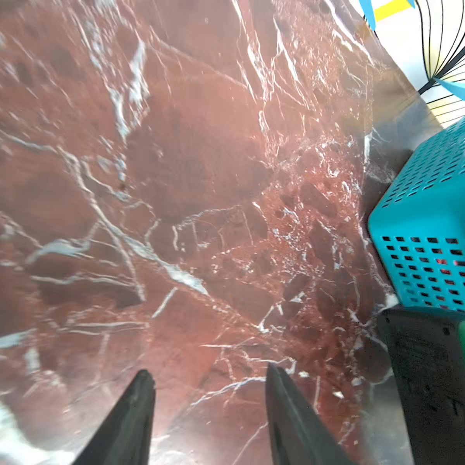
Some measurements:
Give the along-axis distance from the fingertip plane to the teal basket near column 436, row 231. Answer: 13.1 centimetres
Relative to the gripper, how far over to the left or right is the teal basket? Answer: right 18.9 centimetres
